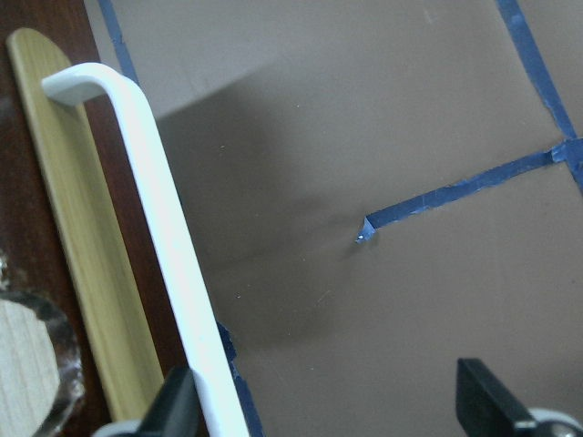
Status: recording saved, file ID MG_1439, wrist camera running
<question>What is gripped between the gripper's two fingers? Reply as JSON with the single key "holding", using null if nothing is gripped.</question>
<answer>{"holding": null}</answer>
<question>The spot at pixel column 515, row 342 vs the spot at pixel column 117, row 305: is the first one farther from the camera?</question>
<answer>yes</answer>
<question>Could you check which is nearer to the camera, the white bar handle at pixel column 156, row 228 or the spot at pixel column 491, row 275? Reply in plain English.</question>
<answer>I'd say the white bar handle at pixel column 156, row 228.</answer>
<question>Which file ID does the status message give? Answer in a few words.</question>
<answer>MG_1439</answer>
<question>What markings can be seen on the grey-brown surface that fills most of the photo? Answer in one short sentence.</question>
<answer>It is marked with strips of blue tape.</answer>
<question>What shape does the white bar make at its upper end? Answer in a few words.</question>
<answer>A rounded, hook-like bend</answer>
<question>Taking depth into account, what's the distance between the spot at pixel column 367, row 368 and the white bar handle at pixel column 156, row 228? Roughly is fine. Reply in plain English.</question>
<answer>approx 177 mm</answer>
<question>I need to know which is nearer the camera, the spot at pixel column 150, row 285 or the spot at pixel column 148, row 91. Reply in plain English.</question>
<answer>The spot at pixel column 150, row 285 is closer.</answer>
